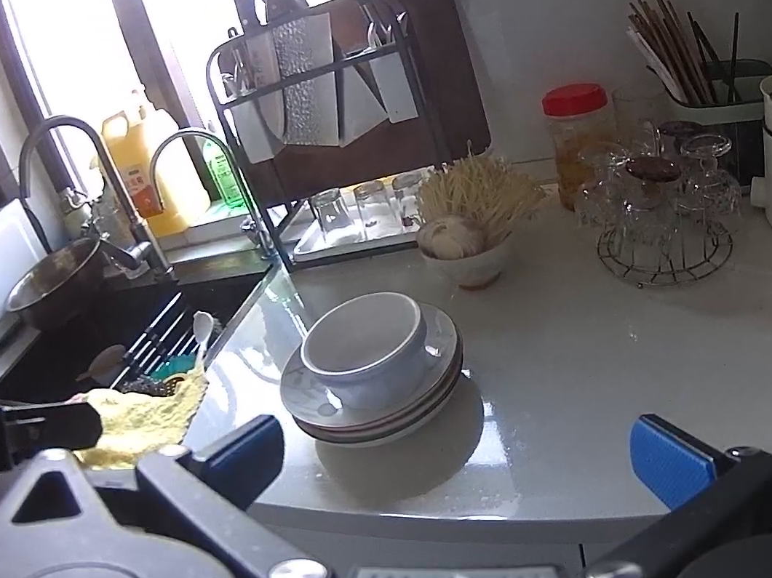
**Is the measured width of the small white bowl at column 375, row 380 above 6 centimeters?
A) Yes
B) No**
A

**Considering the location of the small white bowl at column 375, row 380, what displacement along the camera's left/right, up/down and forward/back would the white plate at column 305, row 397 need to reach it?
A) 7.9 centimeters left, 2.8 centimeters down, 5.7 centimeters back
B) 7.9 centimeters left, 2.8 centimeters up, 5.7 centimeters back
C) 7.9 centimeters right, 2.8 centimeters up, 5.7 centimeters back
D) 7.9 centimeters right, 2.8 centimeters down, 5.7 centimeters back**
C

